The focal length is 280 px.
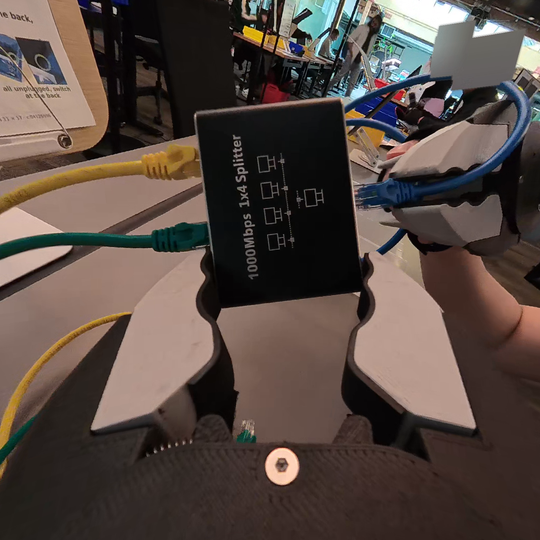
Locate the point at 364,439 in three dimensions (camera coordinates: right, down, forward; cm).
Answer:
(1.9, 3.4, 5.5)

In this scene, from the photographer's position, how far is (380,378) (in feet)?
0.220

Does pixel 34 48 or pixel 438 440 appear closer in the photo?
pixel 438 440

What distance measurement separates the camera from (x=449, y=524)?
0.136ft

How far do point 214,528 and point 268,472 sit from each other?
11 mm

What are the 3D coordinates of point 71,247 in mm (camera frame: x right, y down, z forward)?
(-235, -28, 357)

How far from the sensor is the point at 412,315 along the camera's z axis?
8.4 cm

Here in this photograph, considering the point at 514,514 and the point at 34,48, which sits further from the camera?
the point at 34,48

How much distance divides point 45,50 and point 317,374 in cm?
40.3

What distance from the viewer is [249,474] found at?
0.049 m

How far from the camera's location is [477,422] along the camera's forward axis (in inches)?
2.24

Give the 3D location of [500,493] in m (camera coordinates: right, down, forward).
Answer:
(0.041, 0.039, 0.047)

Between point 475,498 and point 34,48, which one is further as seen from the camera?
point 34,48

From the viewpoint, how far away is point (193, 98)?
2.997 feet

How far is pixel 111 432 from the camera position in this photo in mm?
62

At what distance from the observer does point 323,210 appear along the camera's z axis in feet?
0.371

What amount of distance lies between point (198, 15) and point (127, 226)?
0.832 meters

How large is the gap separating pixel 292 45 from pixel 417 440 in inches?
220.43

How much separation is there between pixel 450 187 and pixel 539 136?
0.102 meters

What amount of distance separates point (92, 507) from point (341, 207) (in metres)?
0.107

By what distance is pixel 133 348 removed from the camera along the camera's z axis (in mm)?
80
